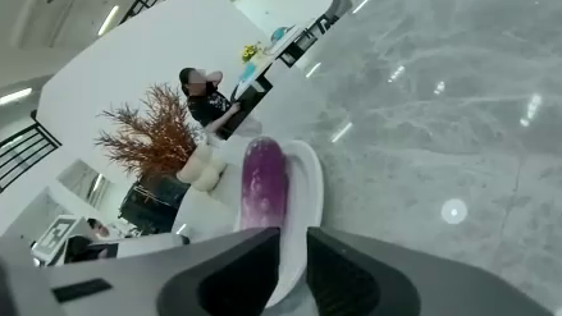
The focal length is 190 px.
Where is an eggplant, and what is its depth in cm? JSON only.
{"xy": [263, 184], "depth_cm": 17.9}
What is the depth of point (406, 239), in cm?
9.6
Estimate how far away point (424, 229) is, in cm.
9.3
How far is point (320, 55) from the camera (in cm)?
44.6
